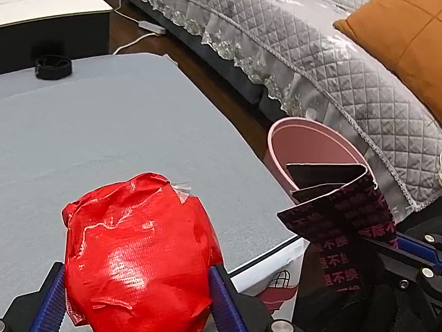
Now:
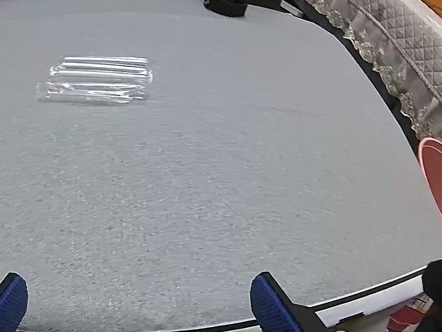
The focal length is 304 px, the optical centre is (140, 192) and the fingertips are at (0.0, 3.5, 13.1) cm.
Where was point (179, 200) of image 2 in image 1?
[23, 257]
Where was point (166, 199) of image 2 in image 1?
[10, 261]
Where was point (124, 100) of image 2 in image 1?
out of view
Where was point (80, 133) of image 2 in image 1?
out of view
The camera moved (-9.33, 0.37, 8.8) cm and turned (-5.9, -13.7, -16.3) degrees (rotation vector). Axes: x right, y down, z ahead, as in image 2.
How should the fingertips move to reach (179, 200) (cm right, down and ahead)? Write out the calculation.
Same point in image 1: (23, 257)
Lens distortion: too large to triangulate
Depth by eye ≈ 22.2 cm
Right of the camera = (x - centre x) × depth / focal length = (179 - 140) × 22.2 / 304 = 2.8 cm
Down from the camera = (y - centre y) × depth / focal length = (200 - 192) × 22.2 / 304 = 0.6 cm
From the fingertips = (right, down, depth) - fingertips = (2.8, 0.6, 22.2) - (0.0, 3.5, 13.1) = (2.8, -2.9, 9.1) cm
Between the fingers? no
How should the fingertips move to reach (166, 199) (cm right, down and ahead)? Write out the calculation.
Same point in image 1: (10, 261)
Lens distortion: too large to triangulate
Depth by eye ≈ 22.2 cm
Right of the camera = (x - centre x) × depth / focal length = (166 - 140) × 22.2 / 304 = 1.9 cm
Down from the camera = (y - centre y) × depth / focal length = (199 - 192) × 22.2 / 304 = 0.5 cm
From the fingertips = (right, down, depth) - fingertips = (1.9, 0.5, 22.2) - (0.0, 3.5, 13.1) = (1.9, -3.0, 9.1) cm
Between the fingers? no
